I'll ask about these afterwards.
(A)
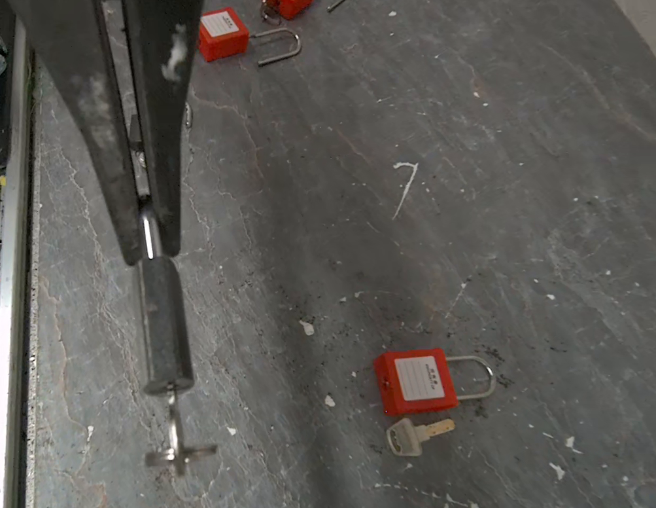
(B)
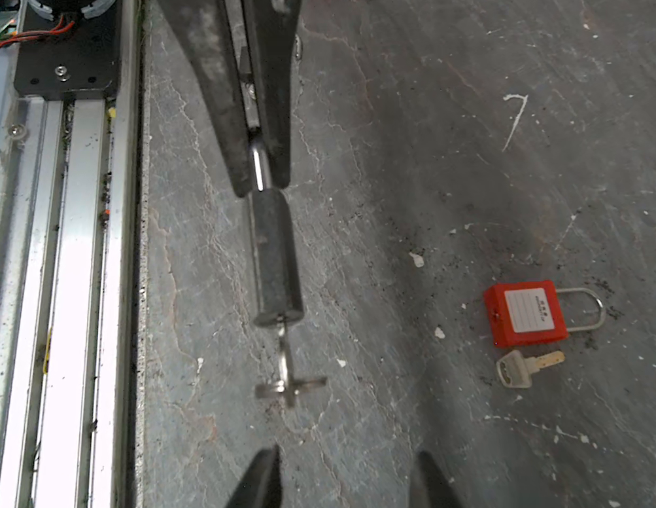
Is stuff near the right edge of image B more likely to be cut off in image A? No
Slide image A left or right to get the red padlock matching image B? Right
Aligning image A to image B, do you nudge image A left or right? Right
